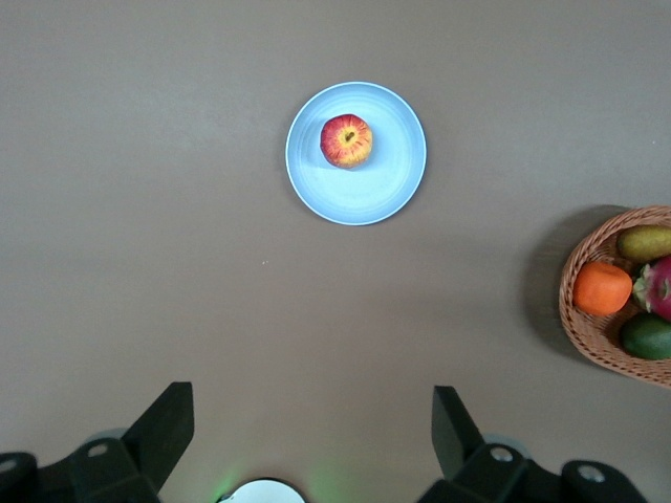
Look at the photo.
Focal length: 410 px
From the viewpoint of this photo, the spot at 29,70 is 0.583 m away.
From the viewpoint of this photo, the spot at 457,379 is 0.663 m away.
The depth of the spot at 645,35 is 0.560 m.
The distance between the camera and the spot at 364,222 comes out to 0.596 m.
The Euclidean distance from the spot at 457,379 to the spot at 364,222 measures 0.304 m.
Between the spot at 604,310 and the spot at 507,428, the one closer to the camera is the spot at 604,310.
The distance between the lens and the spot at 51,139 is 0.601 m.
